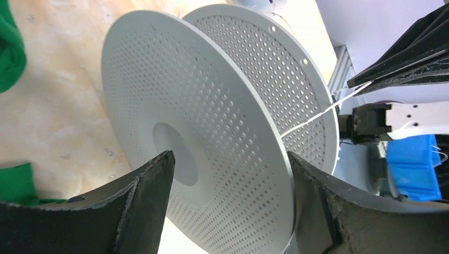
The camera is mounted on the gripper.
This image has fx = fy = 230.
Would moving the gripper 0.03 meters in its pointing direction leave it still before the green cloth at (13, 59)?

Yes.

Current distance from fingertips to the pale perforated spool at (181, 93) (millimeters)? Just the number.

50

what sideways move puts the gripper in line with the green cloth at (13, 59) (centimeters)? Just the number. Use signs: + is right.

-15.5

